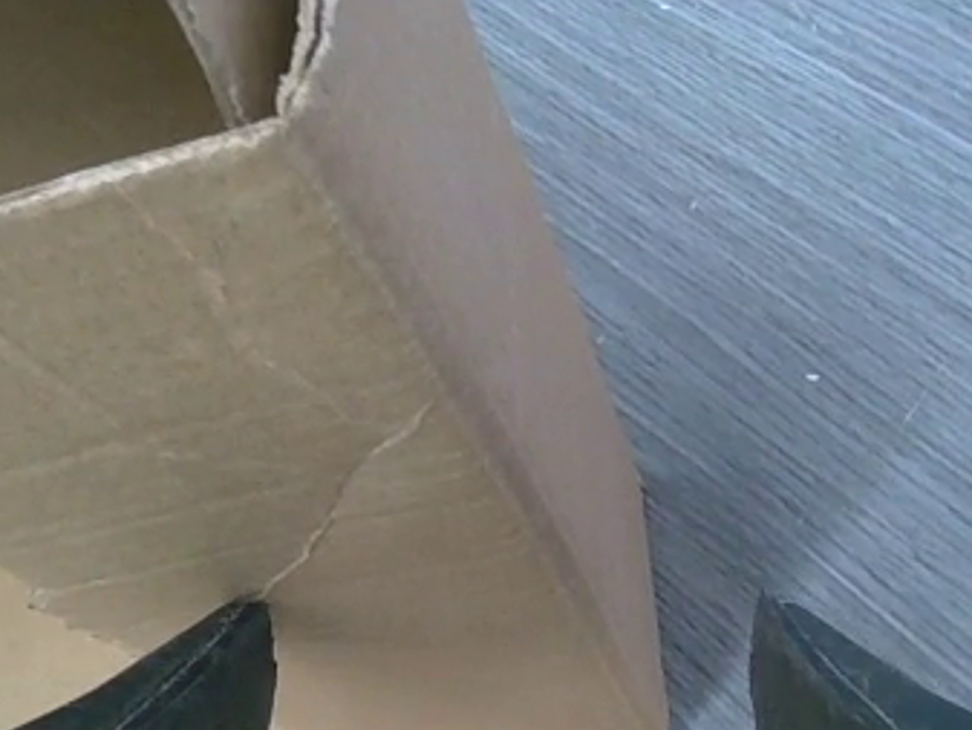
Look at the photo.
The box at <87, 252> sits 88 millimeters from the camera.
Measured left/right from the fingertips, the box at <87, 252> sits 31 millimeters left.
